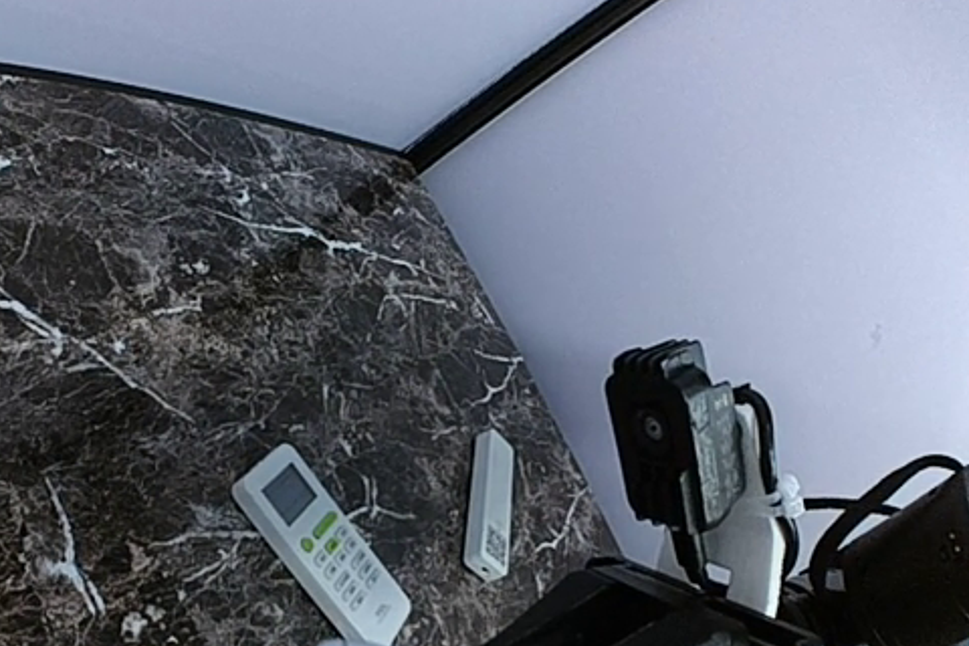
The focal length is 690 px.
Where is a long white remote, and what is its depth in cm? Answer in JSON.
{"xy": [277, 495], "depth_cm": 40.2}
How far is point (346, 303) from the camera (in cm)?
58.5
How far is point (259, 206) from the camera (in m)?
0.559
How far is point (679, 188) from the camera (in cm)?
76.8
